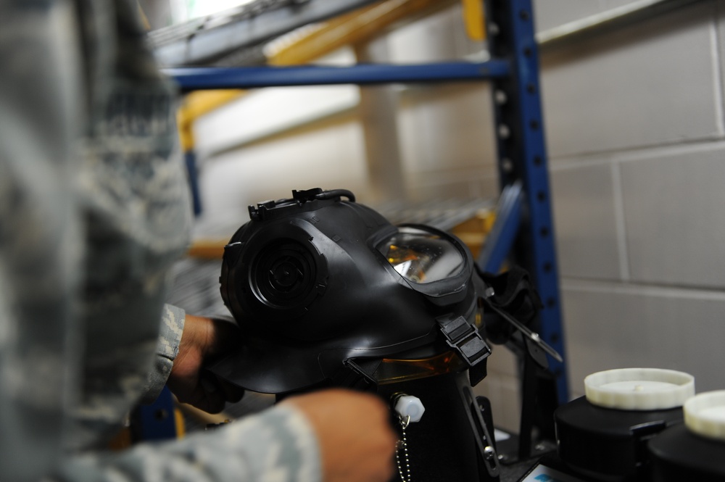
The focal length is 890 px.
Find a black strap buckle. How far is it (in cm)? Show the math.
Position in the image: (464, 338)
Endpoints: (441, 316), (483, 359)
Apparent size = √((483 - 441)² + (359 - 316)²) = 60 px
Actual size ≈ 5.2 cm
Distance from the camera = focal length × actual size / apparent size = 890 × 5.2 / 60 = 77.1 cm
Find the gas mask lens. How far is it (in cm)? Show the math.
Position in the image: (422, 255)
Endpoints: (379, 244), (462, 266)
Apparent size = √((462 - 379)² + (266 - 244)²) = 86 px
Actual size ≈ 7.9 cm
Distance from the camera = focal length × actual size / apparent size = 890 × 7.9 / 86 = 81.8 cm
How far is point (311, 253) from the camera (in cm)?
75.5
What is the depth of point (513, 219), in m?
1.195
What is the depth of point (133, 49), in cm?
58.7
